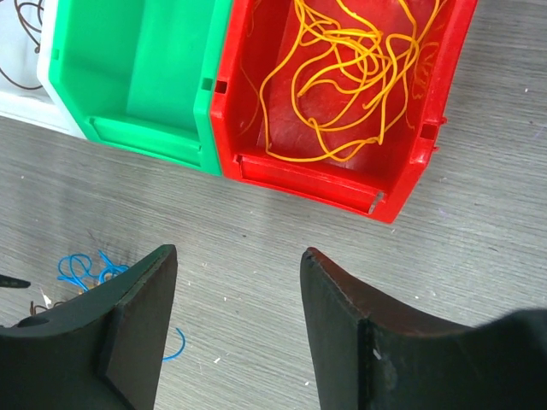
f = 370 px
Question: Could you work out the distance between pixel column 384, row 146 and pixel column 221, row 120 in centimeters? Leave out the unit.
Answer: 12

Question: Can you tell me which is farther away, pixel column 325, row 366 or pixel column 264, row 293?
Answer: pixel column 264, row 293

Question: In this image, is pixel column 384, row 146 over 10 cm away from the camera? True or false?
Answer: true

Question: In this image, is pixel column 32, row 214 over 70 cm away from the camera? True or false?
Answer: false

